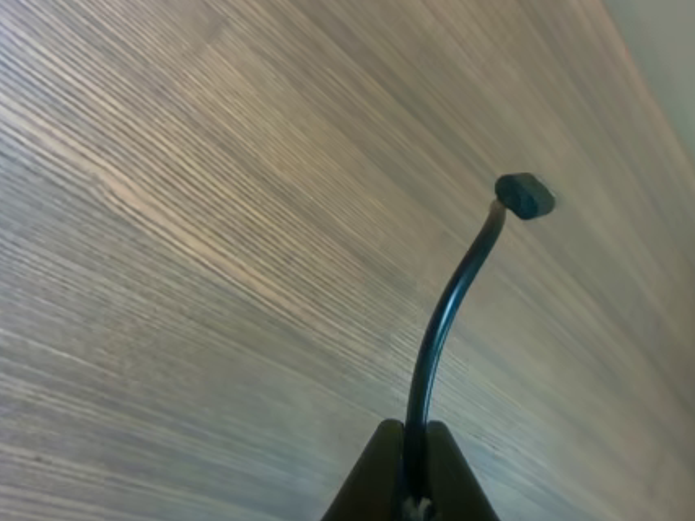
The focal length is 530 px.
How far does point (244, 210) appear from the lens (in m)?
0.26

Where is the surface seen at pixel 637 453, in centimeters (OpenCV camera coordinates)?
(27.3, 18.3, 46.5)

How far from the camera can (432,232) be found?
12.65 inches

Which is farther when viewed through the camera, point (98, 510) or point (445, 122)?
point (445, 122)

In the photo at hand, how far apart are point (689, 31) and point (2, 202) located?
1.680ft

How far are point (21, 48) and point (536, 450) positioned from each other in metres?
0.38

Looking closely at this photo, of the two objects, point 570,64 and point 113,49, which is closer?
point 113,49

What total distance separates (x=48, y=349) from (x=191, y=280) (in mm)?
58

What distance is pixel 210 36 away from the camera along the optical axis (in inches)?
9.75

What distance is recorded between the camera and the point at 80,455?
21.9 centimetres

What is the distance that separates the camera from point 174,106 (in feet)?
0.78

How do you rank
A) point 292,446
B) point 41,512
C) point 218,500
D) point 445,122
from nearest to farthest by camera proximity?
point 41,512 → point 218,500 → point 292,446 → point 445,122

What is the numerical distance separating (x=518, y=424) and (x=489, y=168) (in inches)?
7.20

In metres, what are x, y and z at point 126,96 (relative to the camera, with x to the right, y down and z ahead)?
(-0.089, -0.067, 0.228)

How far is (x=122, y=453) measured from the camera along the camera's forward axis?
0.23m

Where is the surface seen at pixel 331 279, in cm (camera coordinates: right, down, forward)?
(-0.7, 1.0, 28.2)

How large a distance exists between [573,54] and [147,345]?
0.38 metres

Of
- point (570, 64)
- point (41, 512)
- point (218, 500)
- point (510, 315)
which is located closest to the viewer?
point (41, 512)

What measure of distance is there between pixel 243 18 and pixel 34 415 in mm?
189

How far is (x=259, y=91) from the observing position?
0.26 metres

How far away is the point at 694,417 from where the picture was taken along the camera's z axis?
53.6 centimetres

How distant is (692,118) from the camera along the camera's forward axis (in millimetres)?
499
